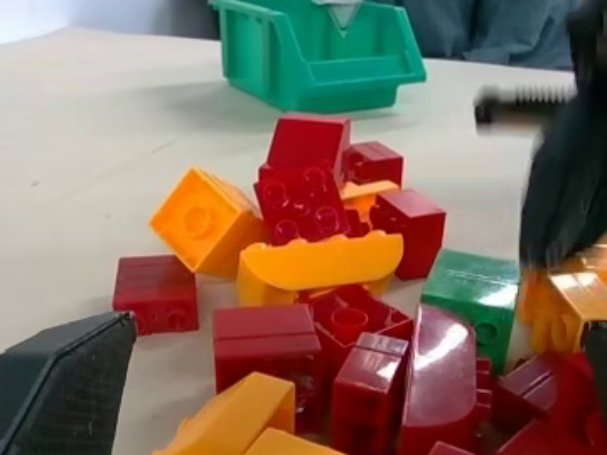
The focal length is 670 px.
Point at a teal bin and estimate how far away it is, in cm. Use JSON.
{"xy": [297, 54], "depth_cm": 51.7}
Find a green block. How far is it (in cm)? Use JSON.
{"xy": [476, 287], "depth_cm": 23.1}
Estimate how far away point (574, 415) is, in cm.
17.0
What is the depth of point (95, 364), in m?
0.09
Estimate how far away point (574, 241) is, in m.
0.19
